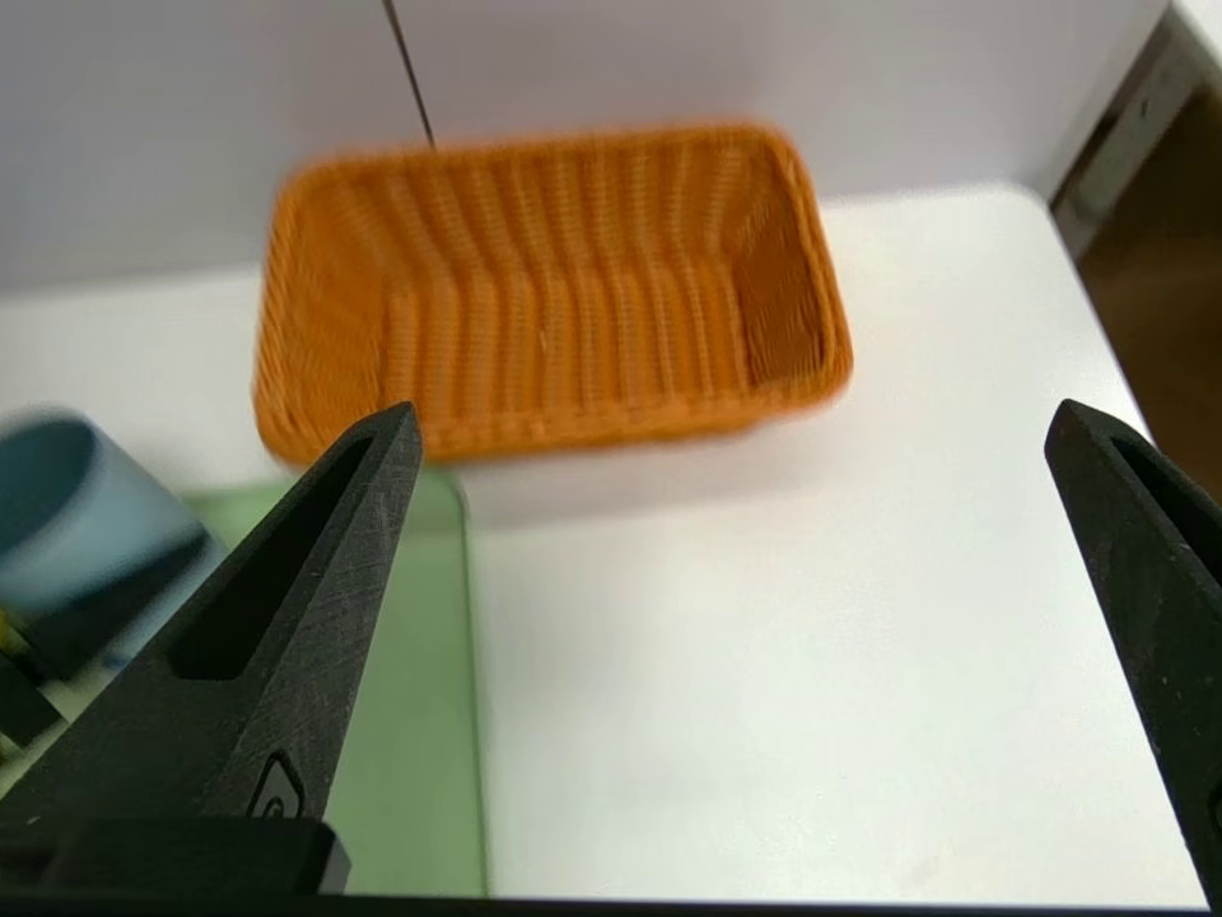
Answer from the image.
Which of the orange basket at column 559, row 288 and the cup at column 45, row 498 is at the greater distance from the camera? the orange basket
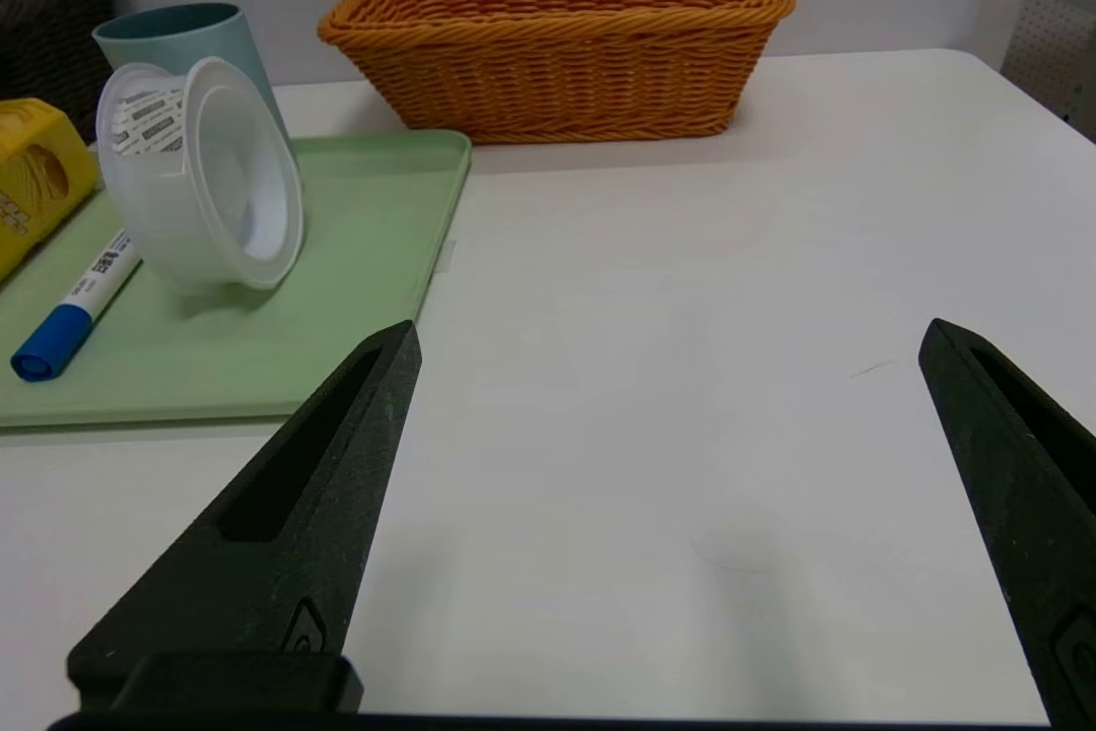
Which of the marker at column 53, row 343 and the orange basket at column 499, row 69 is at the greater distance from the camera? the orange basket
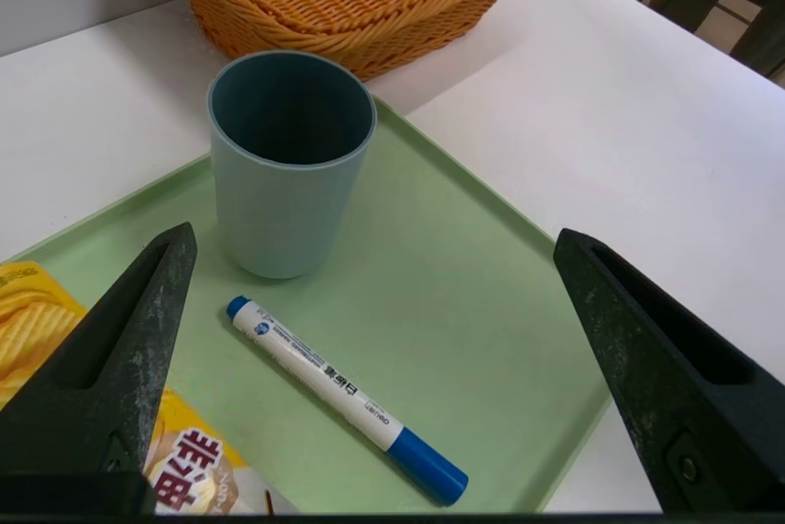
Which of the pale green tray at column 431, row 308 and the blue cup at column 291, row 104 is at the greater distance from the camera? the pale green tray
